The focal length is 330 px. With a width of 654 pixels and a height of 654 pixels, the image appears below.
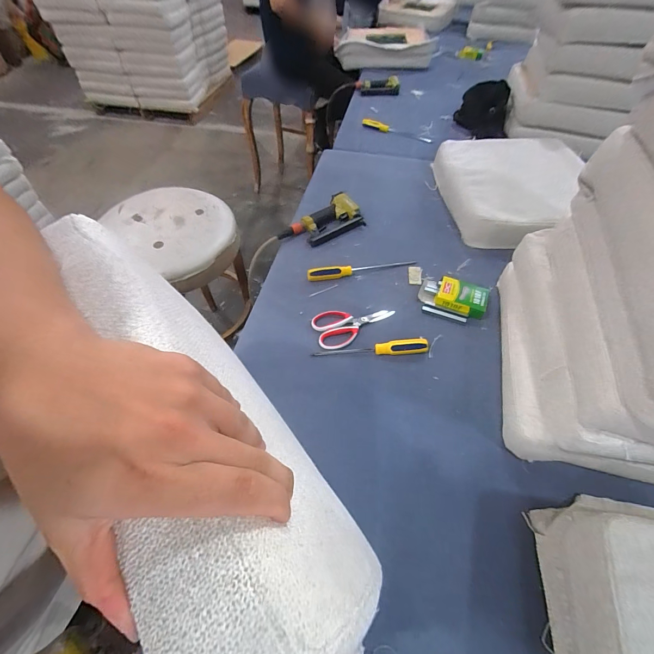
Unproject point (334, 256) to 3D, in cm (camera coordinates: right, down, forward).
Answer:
(2.2, -19.3, 88.9)

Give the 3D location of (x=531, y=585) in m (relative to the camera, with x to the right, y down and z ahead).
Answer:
(0.308, 0.389, 0.490)

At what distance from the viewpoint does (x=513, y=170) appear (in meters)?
1.046

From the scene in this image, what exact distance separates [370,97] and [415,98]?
234 millimetres

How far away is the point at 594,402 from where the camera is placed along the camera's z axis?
44.9 cm

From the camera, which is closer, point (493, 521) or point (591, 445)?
point (591, 445)

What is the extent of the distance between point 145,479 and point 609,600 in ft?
1.679

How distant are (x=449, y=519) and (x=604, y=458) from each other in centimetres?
27.0

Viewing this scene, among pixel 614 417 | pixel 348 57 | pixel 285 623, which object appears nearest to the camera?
pixel 285 623

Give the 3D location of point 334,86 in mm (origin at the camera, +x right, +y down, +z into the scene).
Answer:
(42, -1371, 1852)

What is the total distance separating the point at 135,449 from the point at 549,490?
66.8 cm

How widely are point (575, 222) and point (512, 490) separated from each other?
1.644 feet

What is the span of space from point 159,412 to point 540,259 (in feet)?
2.524

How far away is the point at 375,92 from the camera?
166.6 centimetres

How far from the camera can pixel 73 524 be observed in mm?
160

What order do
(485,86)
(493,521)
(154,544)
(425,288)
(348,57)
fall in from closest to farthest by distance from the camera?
(154,544) → (493,521) → (425,288) → (485,86) → (348,57)

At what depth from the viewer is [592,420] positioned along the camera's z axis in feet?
1.491

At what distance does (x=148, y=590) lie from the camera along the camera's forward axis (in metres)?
0.157

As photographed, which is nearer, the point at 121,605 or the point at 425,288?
the point at 121,605

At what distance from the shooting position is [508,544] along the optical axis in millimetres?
518

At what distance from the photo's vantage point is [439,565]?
49.8 cm

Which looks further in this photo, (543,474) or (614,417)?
(543,474)

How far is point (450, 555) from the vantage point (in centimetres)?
50.6
